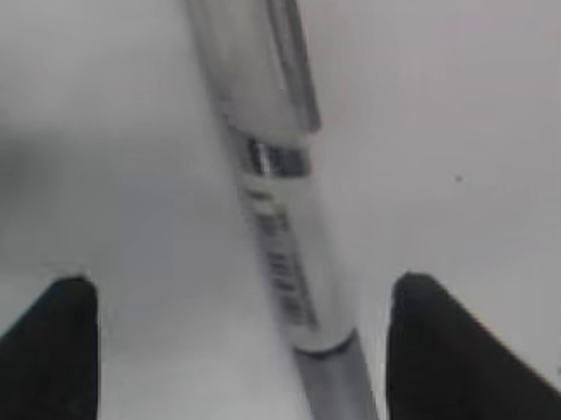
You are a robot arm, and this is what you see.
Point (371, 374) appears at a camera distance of 0.160 m.
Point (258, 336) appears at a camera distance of 0.151 m.
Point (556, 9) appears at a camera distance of 0.136 m.
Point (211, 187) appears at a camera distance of 0.137 m.
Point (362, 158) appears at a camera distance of 0.140 m.
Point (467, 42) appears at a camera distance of 0.135 m.
